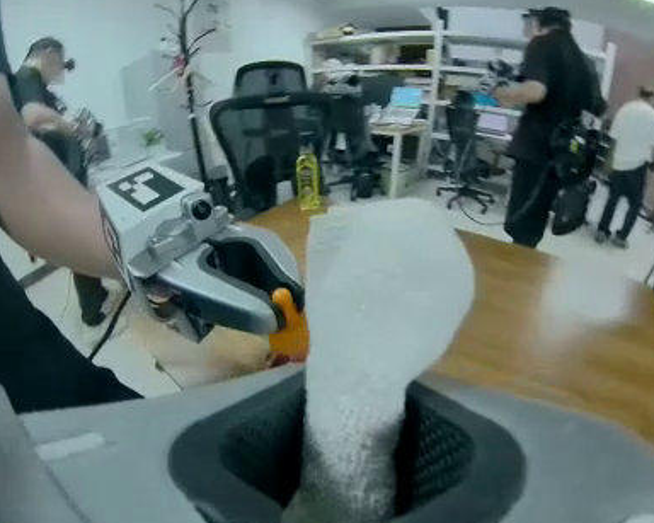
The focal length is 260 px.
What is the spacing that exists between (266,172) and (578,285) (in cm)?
116.9

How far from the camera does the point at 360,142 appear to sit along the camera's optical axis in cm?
228.5

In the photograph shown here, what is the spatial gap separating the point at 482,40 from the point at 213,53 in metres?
3.082

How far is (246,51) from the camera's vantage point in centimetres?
236.4

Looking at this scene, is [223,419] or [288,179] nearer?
[223,419]

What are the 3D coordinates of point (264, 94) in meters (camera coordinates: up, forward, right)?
(0.633, 0.862, -0.252)

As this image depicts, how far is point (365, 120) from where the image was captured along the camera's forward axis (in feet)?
7.177

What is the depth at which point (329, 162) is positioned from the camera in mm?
2802

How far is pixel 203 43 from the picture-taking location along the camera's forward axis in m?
1.932

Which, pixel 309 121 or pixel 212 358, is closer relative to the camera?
pixel 212 358

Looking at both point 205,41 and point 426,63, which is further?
point 426,63

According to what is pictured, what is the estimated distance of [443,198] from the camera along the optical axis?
8.480 feet

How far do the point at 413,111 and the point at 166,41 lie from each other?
7.928 ft

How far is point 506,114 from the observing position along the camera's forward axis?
219.3 centimetres

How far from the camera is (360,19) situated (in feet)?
10.270

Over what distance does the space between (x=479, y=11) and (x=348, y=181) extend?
10.991 feet

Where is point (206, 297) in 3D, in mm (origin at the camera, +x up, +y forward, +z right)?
(-23, 159, -77)

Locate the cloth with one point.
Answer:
(378, 327)
